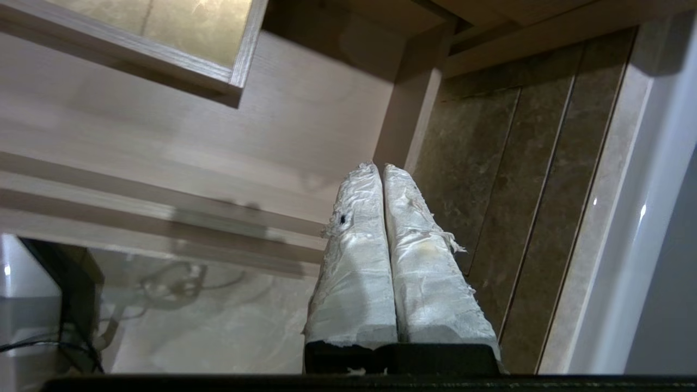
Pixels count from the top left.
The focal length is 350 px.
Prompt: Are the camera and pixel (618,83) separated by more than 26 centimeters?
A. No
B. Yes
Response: B.

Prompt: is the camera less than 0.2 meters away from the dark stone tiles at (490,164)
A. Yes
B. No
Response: B.

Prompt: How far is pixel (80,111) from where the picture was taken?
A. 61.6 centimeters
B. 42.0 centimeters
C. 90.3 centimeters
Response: B.

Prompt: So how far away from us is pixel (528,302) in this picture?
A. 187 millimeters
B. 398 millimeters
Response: B.

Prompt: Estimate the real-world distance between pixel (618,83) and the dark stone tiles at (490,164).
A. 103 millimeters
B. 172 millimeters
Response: B.

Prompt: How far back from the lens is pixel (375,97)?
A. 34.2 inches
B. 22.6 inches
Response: B.

